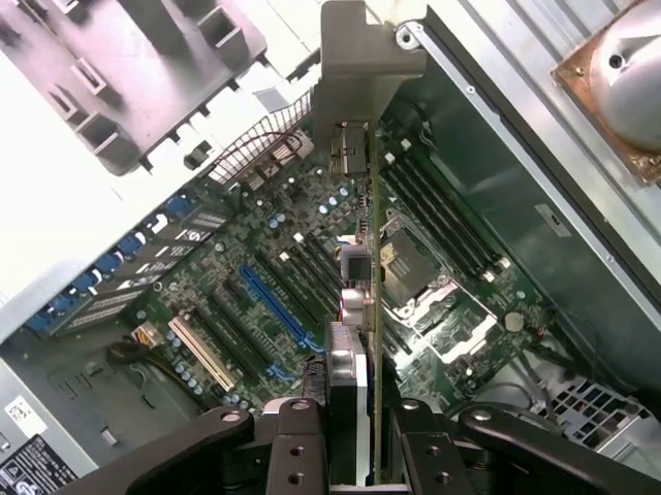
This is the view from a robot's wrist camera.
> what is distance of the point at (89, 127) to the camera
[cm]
37.1
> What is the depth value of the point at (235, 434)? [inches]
3.7
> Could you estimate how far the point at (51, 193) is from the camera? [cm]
40.8
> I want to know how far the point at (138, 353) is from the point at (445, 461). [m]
0.323
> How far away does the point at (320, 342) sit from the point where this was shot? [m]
0.395
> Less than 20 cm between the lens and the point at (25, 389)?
No
